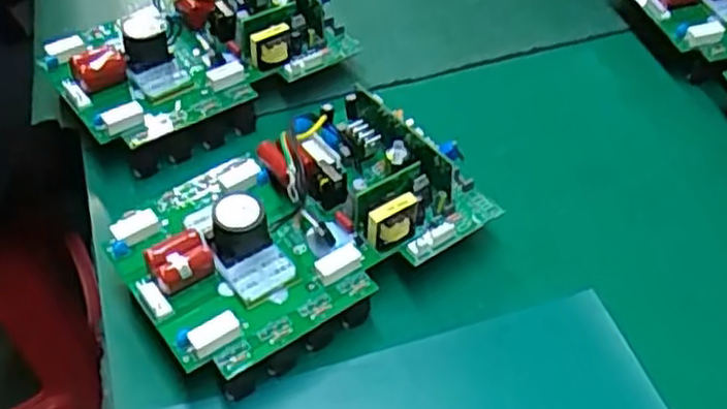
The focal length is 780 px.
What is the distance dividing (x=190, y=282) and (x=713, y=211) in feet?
1.036

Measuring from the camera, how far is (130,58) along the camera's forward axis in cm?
46.9

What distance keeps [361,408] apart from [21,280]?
24.13 inches

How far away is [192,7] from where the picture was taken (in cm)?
50.4

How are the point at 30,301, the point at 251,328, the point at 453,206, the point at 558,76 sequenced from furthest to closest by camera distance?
1. the point at 30,301
2. the point at 558,76
3. the point at 453,206
4. the point at 251,328

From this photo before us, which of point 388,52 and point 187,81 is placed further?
point 388,52

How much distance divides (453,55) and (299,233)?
210 millimetres

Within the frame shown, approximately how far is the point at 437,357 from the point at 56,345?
27.94 inches

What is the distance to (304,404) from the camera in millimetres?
361

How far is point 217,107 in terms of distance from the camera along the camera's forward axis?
0.470 m

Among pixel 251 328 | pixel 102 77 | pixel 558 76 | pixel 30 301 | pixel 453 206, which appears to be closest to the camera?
pixel 251 328

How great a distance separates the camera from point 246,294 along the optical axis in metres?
0.367

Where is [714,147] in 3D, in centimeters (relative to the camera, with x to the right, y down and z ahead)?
(22.3, -3.6, 49.5)

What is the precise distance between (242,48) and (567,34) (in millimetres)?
240

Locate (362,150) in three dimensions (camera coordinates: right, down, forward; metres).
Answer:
(0.000, -0.030, 0.435)

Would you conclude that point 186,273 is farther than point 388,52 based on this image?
No

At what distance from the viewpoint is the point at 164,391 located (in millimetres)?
367

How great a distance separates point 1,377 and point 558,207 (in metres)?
1.098

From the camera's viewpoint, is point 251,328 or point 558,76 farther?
point 558,76

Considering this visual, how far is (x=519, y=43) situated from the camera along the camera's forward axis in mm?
554

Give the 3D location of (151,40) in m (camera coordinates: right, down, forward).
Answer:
(-0.126, -0.097, 0.463)

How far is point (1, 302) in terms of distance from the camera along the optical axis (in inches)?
34.23

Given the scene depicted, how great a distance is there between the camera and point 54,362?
96.6 cm
